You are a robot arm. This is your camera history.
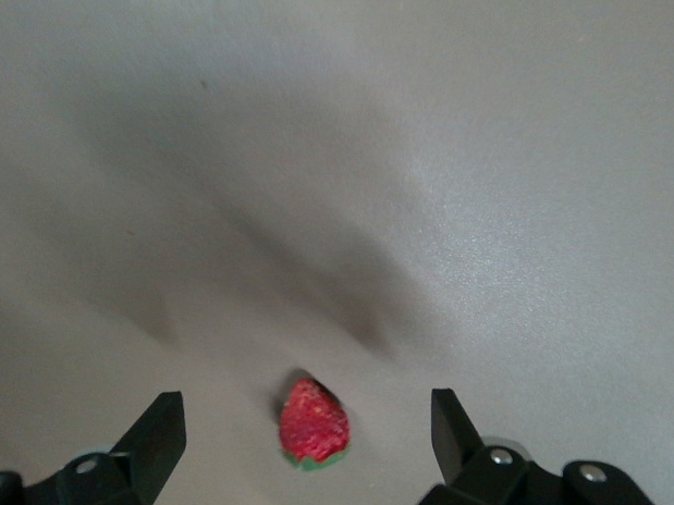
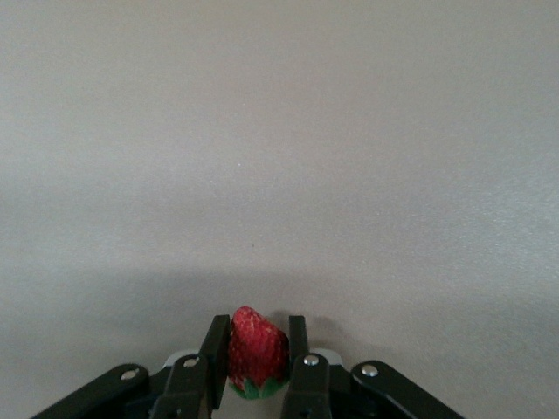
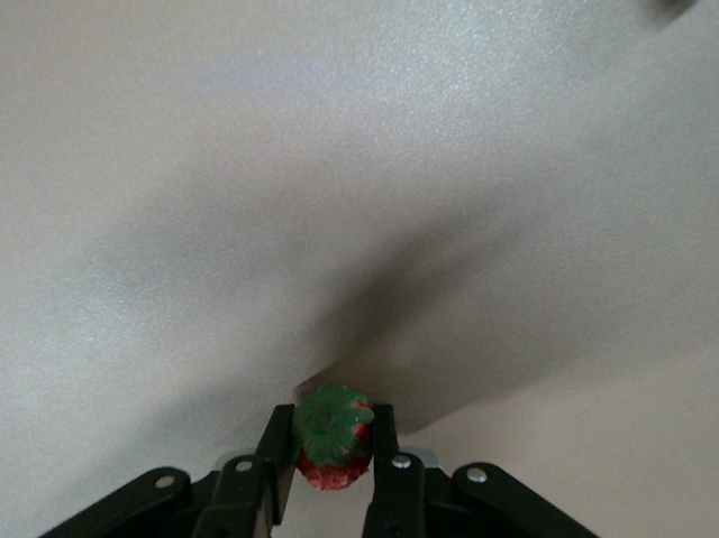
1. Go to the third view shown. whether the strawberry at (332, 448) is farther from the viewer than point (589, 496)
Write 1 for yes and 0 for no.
0
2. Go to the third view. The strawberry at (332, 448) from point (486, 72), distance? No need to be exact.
12 cm
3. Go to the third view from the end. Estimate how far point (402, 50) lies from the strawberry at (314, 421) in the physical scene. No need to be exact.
16 cm
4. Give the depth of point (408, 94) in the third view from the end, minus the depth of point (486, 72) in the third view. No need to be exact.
5 cm
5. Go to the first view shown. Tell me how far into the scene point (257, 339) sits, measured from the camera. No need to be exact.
19 cm
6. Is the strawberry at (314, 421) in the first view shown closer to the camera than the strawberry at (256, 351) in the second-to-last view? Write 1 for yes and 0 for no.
0
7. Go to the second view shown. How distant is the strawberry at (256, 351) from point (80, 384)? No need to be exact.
14 cm
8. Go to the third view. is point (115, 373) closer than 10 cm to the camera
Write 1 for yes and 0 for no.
0
